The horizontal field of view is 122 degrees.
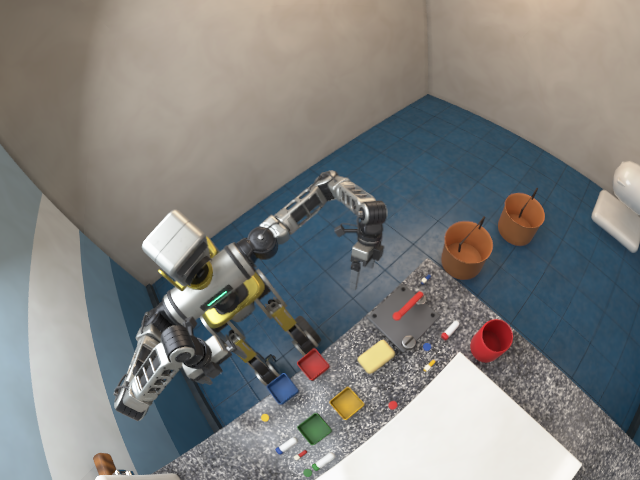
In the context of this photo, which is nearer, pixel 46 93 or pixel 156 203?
pixel 46 93

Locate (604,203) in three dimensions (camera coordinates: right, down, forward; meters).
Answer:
(2.452, -0.315, 1.751)

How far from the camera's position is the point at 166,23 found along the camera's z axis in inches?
51.29

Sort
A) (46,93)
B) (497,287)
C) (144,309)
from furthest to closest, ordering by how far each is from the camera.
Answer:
(144,309) → (497,287) → (46,93)

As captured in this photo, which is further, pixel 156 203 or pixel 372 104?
pixel 372 104

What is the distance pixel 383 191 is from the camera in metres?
2.47

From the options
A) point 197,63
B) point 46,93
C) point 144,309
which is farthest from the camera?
point 144,309

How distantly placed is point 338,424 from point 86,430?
0.89m

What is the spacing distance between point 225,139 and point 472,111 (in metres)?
2.68

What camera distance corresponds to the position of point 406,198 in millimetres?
2377

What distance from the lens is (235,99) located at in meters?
1.94

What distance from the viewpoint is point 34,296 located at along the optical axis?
0.84 m

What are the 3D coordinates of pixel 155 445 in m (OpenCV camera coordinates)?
(-0.719, 0.898, 0.959)

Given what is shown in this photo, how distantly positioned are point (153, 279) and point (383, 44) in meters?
3.04

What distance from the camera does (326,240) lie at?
2.29 meters

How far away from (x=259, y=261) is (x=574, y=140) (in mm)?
3116

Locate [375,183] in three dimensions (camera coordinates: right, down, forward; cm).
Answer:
(48.0, -48.9, 253.9)

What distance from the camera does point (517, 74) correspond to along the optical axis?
2.14 metres

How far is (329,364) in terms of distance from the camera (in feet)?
3.05

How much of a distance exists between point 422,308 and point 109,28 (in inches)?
82.77

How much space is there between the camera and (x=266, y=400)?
2.920ft

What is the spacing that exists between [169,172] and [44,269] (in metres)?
1.15
